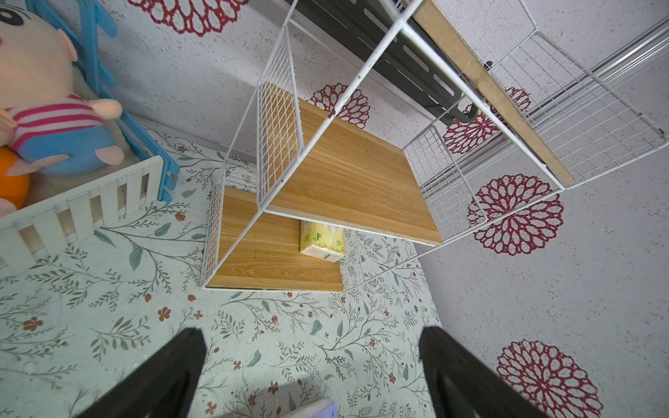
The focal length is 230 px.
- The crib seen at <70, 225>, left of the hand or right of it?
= left
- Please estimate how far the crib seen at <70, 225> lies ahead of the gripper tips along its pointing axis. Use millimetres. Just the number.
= 186
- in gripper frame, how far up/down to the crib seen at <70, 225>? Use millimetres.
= down by 62
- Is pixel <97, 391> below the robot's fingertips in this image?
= yes
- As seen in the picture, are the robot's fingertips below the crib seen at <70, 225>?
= yes
